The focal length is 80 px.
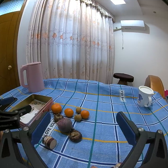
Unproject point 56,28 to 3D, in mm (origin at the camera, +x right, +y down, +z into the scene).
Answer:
(-442, -914, 1020)

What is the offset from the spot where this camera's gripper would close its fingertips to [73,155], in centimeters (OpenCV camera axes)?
(-2.6, 14.2, 1.7)

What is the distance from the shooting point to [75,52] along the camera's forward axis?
1.420 metres

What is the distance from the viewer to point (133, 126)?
6.3cm

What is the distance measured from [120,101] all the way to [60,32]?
1351 mm

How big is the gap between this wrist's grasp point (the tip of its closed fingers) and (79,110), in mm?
210

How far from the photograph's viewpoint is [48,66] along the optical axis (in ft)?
3.737

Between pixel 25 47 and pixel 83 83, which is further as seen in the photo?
pixel 25 47

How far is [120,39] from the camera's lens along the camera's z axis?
212.4cm

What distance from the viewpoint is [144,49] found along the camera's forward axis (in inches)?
67.69

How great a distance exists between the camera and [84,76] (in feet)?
5.461

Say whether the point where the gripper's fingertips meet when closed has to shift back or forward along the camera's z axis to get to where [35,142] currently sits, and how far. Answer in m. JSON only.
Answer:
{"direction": "back", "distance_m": 0.074}

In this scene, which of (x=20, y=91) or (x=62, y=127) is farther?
(x=20, y=91)

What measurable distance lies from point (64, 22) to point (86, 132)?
159.0cm

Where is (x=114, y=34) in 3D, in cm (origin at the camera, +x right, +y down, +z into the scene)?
(102.9, -169.3, 220.6)

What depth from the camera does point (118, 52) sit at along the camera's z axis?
2.296 meters

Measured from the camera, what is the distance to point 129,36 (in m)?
1.898

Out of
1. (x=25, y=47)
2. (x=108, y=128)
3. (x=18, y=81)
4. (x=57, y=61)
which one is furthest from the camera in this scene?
(x=57, y=61)

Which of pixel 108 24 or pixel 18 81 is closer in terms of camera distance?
pixel 18 81

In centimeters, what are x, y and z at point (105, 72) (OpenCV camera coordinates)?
(63.9, -34.4, 223.5)

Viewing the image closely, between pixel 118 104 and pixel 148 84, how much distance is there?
51.59 inches

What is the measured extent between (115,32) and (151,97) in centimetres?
270.2

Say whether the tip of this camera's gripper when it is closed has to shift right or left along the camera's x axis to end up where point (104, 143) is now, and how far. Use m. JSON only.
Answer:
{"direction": "right", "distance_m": 0.063}

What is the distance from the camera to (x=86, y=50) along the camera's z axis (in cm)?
156.4

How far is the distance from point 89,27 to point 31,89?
5.485 feet

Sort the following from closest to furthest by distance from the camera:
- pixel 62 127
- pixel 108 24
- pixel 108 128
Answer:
1. pixel 62 127
2. pixel 108 128
3. pixel 108 24

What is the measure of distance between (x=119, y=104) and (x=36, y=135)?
1.338 ft
